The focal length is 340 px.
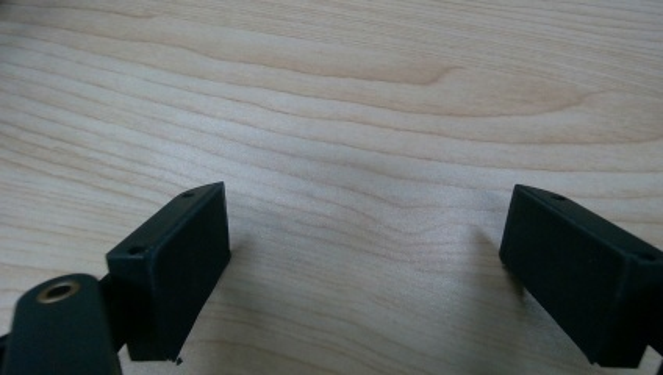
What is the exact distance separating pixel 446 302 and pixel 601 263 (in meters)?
0.051

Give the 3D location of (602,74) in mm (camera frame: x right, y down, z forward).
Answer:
(113, -47, 140)

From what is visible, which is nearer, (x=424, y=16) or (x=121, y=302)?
(x=121, y=302)

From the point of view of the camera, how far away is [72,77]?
149 mm

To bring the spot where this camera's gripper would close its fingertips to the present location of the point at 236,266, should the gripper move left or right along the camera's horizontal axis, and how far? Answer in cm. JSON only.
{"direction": "left", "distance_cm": 4.1}

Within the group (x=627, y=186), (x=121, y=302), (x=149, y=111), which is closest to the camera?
(x=121, y=302)

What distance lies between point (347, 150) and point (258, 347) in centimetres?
7.4

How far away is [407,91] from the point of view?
13.9 cm

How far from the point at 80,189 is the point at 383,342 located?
0.403ft

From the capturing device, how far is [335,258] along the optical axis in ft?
0.376

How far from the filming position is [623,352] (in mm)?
65

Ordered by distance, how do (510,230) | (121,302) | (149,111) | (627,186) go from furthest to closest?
(149,111), (627,186), (510,230), (121,302)

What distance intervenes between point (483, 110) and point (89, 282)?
136 mm

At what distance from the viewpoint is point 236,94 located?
0.142 meters

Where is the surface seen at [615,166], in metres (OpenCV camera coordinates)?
(0.104, -0.008, 0.123)

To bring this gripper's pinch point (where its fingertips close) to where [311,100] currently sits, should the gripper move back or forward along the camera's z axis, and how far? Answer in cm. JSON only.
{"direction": "forward", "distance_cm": 2.7}

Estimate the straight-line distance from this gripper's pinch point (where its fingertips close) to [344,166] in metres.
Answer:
0.021

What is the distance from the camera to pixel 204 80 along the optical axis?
14.6 cm

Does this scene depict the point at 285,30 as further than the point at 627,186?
Yes

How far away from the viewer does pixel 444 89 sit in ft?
0.457

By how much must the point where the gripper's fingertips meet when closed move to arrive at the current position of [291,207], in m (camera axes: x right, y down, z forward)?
(-0.023, 0.001, 0.010)

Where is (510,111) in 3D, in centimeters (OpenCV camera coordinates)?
(7.1, -3.0, 13.4)

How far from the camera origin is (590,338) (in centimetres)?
6.8

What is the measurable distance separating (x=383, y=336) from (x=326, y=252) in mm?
32

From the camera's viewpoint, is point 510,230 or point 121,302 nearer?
point 121,302

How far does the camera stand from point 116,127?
0.452 feet

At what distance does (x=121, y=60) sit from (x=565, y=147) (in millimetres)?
189
